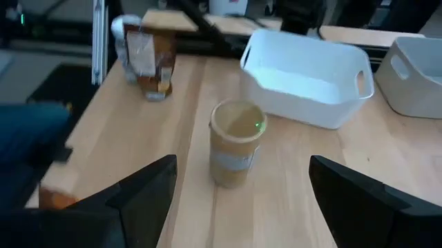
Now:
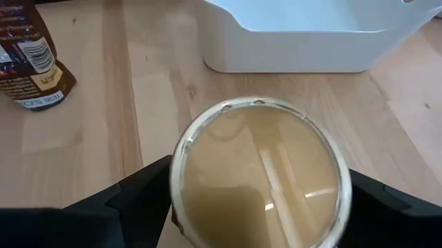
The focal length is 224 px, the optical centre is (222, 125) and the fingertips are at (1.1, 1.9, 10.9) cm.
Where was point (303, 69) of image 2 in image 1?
[293, 117]
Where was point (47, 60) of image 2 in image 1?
[167, 78]
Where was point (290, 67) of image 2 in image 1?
[284, 113]
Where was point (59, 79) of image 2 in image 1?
[167, 88]
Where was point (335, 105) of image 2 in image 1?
[308, 142]
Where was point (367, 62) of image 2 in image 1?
[332, 122]
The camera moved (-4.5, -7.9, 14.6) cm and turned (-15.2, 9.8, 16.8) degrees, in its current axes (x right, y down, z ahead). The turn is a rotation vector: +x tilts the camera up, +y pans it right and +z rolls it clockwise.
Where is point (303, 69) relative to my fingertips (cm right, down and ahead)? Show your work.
Match in image 1: (293, 117)
Lens distortion: small
Corrected for the turn = (293, 117) rotated by (15.2, -9.8, -16.8) degrees = (242, 42)
Disparity in x = 242 - 303 = -61 px
Pixels from centre = 242 - 222 = 20 px
Depth = (focal length × move right - pixels from centre × move ahead) / disparity = (224 × (-4.5) - 20 × 14.6) / (-61) = (-1008 - 292) / (-61) = -1300 / (-61) = 21.3 cm
Right of the camera = (x - centre x) × depth / focal length = (303 - 222) × 21.3 / 224 = 7.7 cm
Down from the camera = (y - centre y) × depth / focal length = (69 - 125) × 21.3 / 224 = -5.3 cm
Offset = (right, down, depth) - fingertips = (7.7, -5.3, 21.3) - (1.1, 1.9, 10.9) = (6.6, -7.2, 10.4) cm
Is that point where the fingertips would close? no
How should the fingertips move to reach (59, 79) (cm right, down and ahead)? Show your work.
Match in image 1: (167, 88)
Lens distortion: too large to triangulate
Depth by eye ≈ 18.7 cm
Right of the camera ≈ -13.8 cm
Down from the camera ≈ -3.9 cm
Offset = (right, down, depth) - fingertips = (-13.8, -3.9, 18.7) - (1.1, 1.9, 10.9) = (-14.9, -5.8, 7.8) cm
Is that point where the fingertips would close? no
